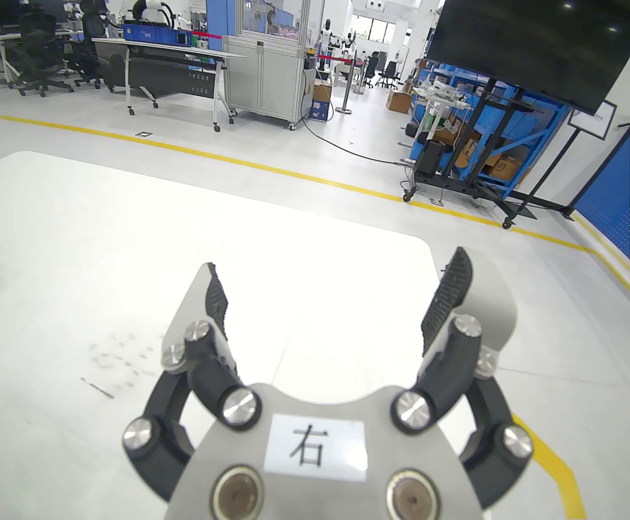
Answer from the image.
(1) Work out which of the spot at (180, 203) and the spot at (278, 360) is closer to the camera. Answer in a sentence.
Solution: Out of the spot at (180, 203) and the spot at (278, 360), closest to the camera is the spot at (278, 360).
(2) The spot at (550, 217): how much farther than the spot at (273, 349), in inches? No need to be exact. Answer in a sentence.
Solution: The spot at (550, 217) sits deeper in the scene than the spot at (273, 349), by 86in.
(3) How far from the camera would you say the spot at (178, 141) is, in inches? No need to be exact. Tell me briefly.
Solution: The spot at (178, 141) is at a depth of 93in.
